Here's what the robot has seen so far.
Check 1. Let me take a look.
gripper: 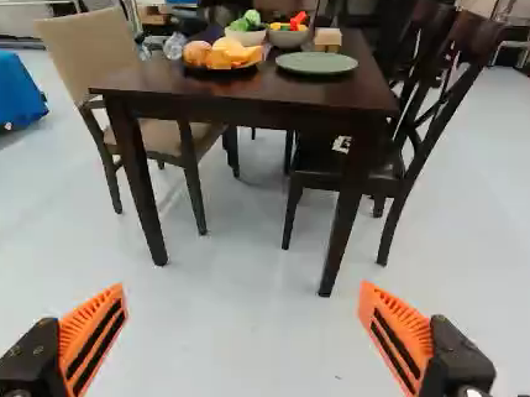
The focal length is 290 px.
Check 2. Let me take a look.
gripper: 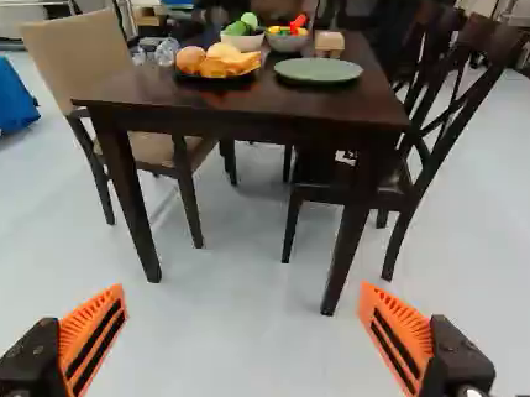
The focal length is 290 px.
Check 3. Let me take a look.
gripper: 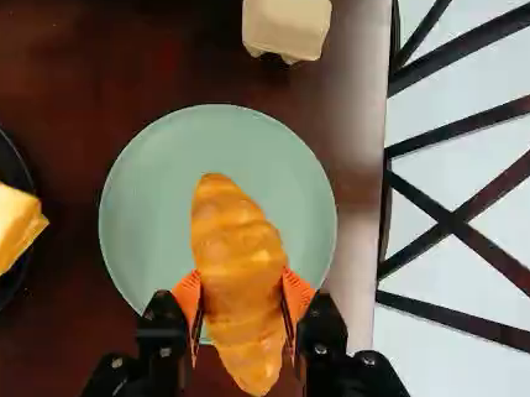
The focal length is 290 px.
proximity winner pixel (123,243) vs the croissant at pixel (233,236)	the croissant at pixel (233,236)
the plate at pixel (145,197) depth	295 millimetres
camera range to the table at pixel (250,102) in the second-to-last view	693 millimetres
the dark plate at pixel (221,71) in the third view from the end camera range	903 millimetres
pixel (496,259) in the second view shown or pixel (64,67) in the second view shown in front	pixel (64,67) in the second view shown
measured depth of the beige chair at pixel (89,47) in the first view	1073 millimetres
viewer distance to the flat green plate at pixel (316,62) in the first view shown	961 millimetres
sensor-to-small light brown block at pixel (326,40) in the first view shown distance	1103 millimetres
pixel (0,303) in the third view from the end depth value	984 millimetres
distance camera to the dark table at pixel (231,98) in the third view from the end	717 millimetres
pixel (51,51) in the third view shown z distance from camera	297 millimetres
